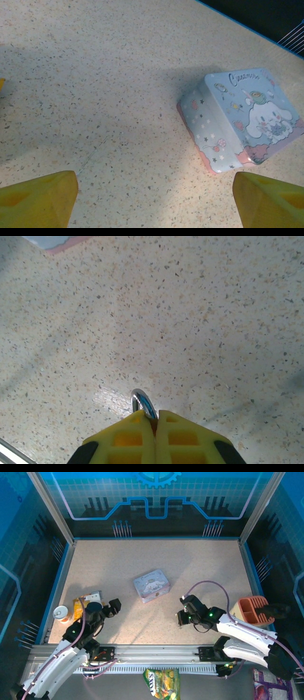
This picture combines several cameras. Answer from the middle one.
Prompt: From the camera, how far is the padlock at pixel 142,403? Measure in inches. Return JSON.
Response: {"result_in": 3.5}

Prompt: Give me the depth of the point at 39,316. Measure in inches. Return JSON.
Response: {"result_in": 8.1}

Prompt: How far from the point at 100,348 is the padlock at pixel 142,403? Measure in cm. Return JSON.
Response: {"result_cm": 10.3}

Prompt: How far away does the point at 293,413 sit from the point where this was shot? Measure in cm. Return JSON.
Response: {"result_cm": 12.6}

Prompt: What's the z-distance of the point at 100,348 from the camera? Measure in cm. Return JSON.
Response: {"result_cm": 17.8}

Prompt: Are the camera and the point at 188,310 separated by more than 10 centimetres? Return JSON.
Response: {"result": true}

